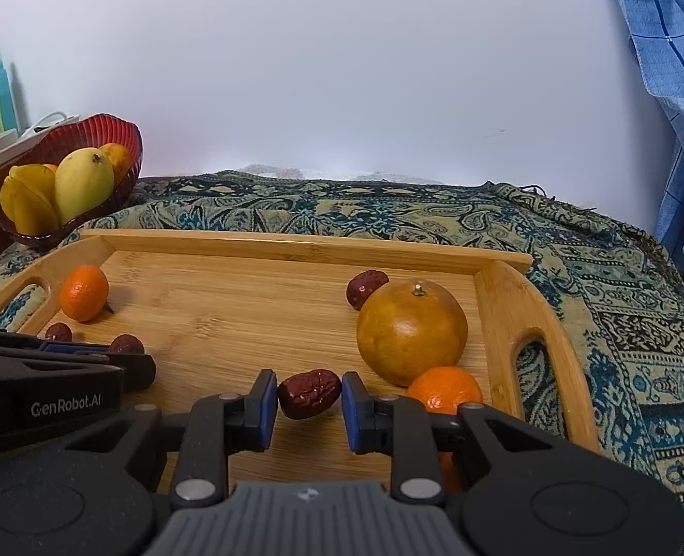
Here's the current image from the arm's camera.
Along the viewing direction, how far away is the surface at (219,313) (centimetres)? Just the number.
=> 24
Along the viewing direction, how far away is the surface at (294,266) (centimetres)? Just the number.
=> 28
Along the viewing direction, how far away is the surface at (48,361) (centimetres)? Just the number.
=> 9
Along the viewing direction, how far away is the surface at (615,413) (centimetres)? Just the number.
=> 17
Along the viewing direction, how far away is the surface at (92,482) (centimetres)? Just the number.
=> 5
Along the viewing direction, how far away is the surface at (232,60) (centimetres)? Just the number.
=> 49
